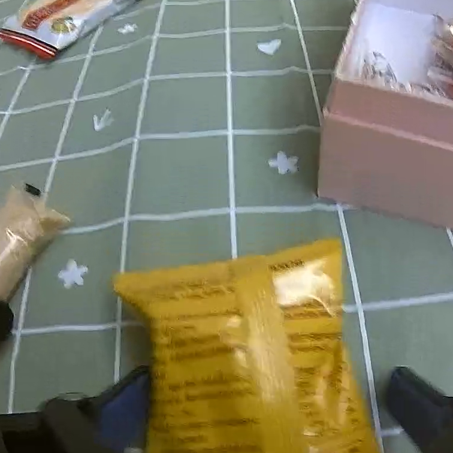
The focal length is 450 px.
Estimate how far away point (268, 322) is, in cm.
12.4
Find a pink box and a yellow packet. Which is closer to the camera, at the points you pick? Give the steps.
Pink box: pixel (437, 160), depth ≈ 15.6 cm
Yellow packet: pixel (257, 401), depth ≈ 11.7 cm
Comparison: 11.7 < 15.6
Answer: yellow packet
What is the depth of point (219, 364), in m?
0.12
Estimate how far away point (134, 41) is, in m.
0.27
